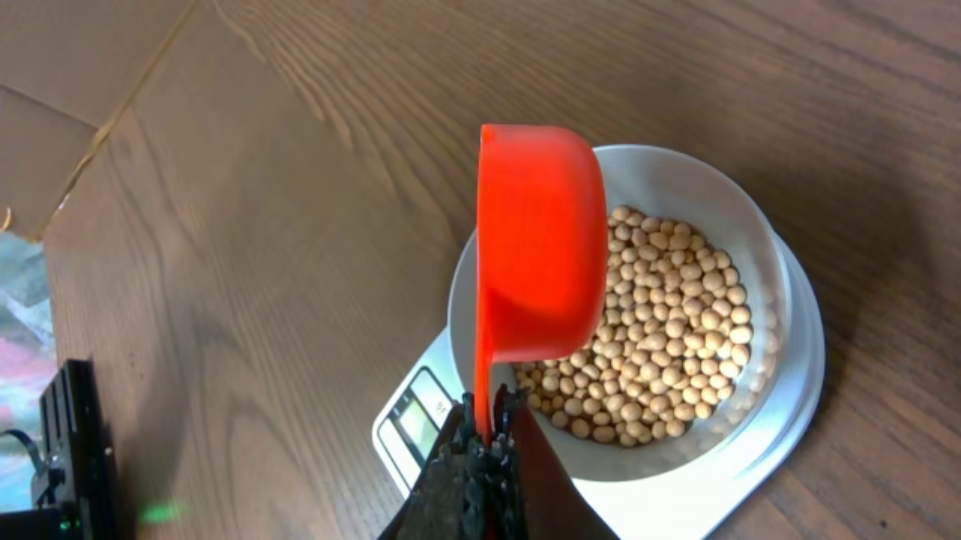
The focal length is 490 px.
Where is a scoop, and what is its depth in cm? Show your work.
Position in the image: (542, 207)
Opposite edges: (477, 283), (604, 285)
Apparent size = sqrt((604 - 477)^2 + (285 - 283)^2) = 127 px
Physical size: about 2.8 cm
Depth = focal length * physical size / apparent size = 490 * 2.8 / 127 = 10.8 cm
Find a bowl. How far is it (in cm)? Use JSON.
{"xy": [658, 180], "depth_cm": 18.4}
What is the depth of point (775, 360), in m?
0.141
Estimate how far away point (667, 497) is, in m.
0.194
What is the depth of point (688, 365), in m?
0.182
